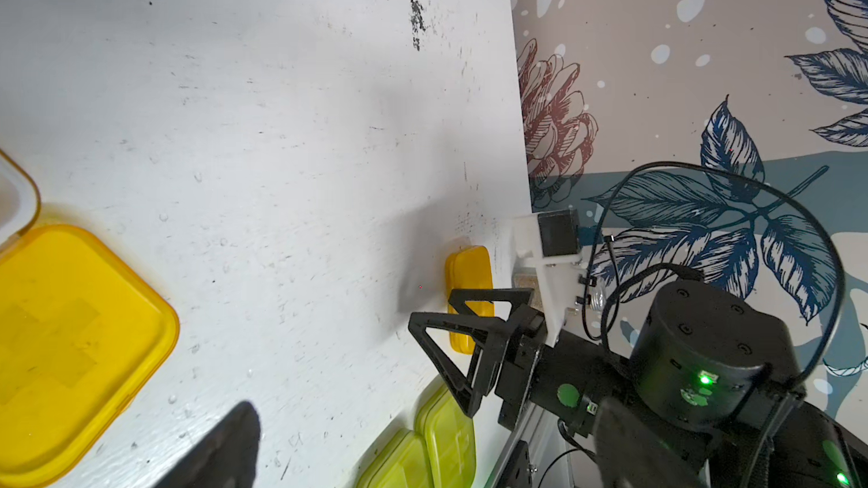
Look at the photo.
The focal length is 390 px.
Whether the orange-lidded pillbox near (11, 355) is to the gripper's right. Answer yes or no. no
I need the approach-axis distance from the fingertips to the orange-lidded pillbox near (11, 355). 3.7 cm
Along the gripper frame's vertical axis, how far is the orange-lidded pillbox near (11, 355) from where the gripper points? 2.2 cm down
